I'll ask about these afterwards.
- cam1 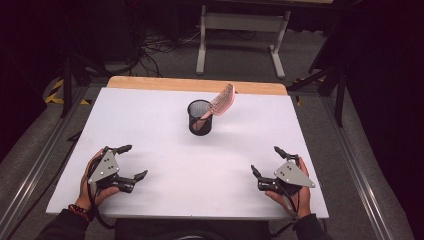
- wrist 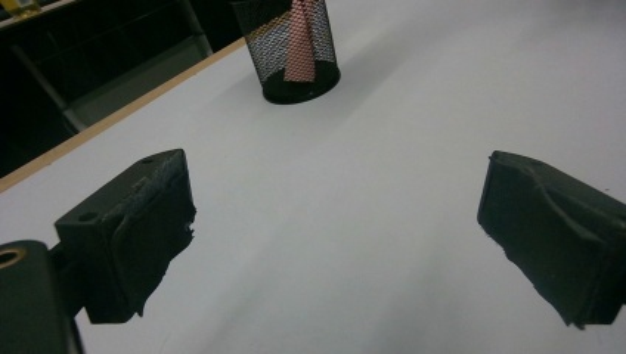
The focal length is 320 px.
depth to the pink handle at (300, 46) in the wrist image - 0.28 m
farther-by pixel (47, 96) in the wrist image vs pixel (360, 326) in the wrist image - 1.17 m
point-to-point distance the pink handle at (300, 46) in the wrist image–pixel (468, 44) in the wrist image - 0.17 m
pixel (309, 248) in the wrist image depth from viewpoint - 0.18 m
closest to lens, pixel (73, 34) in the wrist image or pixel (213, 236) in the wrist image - Pixel (213, 236) in the wrist image
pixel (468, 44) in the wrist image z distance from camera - 0.32 m
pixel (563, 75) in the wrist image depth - 0.25 m
